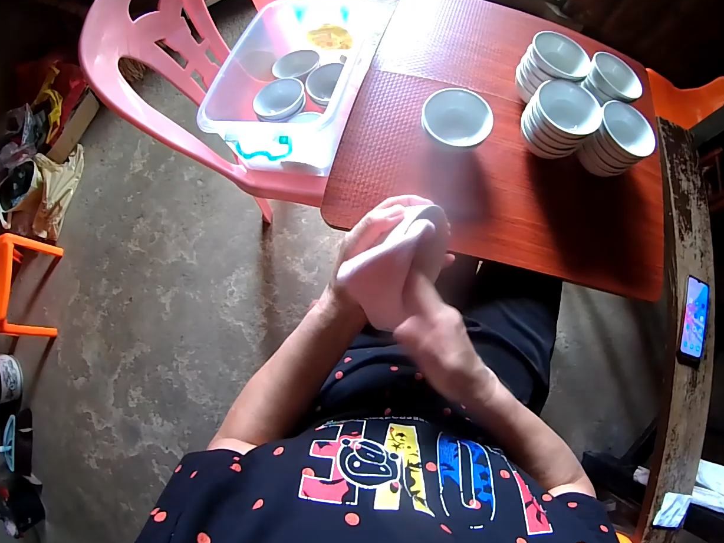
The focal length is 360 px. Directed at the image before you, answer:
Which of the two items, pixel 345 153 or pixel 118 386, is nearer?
pixel 345 153

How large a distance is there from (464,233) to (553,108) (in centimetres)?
22.5

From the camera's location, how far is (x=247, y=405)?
34.8 cm

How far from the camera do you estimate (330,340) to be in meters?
0.348

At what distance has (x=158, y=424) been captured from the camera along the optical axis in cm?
99.0

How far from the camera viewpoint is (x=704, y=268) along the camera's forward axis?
49.7cm

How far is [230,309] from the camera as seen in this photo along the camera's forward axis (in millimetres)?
1067

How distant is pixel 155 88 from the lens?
3.994 ft

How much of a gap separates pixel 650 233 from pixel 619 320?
667mm

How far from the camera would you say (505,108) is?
0.535 metres

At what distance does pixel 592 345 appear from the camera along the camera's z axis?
980 mm

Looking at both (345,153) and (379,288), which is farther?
(345,153)

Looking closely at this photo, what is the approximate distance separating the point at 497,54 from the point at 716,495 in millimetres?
996

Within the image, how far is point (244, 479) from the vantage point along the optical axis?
221 millimetres

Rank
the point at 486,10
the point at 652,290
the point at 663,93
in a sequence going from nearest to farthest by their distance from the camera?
the point at 652,290 → the point at 486,10 → the point at 663,93

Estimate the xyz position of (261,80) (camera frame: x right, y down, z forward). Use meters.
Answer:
(-0.218, -0.382, 0.642)

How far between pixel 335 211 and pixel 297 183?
0.656ft

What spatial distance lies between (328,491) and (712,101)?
1480 mm

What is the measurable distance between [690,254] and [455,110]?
560 millimetres

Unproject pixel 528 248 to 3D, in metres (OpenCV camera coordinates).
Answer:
(0.239, -0.035, 0.485)

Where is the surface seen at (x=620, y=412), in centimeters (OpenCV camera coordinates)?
(81.8, 45.5, 88.7)

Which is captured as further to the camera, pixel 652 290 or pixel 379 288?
pixel 652 290

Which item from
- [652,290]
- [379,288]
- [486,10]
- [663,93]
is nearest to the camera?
[379,288]
